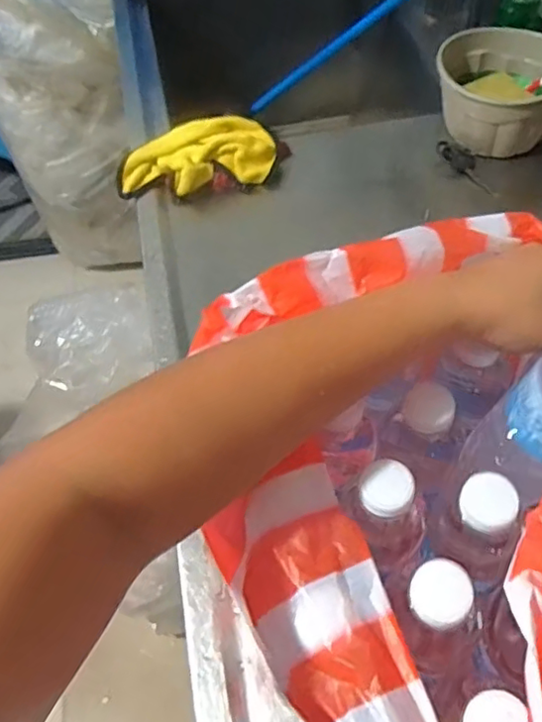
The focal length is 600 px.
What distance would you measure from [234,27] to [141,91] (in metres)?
0.42

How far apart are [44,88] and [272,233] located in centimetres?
77.3

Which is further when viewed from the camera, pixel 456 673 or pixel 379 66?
pixel 379 66

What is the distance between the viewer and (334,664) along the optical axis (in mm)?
286

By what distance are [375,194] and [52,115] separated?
0.83 metres

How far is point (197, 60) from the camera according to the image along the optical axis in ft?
4.06

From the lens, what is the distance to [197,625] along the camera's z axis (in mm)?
493

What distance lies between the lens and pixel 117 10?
3.362 ft

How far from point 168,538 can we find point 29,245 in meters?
1.70

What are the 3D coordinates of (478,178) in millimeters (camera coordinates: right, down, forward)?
(277, -244, 772)

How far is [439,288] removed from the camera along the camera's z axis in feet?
1.06

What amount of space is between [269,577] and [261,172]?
0.57 meters

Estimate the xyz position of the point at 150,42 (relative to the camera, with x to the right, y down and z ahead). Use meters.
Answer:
(-0.195, -0.520, 0.970)

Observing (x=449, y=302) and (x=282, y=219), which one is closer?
(x=449, y=302)

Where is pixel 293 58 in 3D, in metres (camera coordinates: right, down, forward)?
(0.052, -0.680, 1.315)

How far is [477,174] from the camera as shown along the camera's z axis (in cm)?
77.2

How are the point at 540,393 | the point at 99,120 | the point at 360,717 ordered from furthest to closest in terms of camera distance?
the point at 99,120
the point at 540,393
the point at 360,717

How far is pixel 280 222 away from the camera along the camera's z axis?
0.76m

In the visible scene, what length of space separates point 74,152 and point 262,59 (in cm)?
46.6

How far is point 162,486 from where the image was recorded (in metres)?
0.28

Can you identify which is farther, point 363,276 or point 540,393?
point 363,276

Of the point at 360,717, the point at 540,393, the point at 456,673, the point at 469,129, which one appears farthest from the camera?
the point at 469,129

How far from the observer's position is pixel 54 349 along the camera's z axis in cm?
112.2
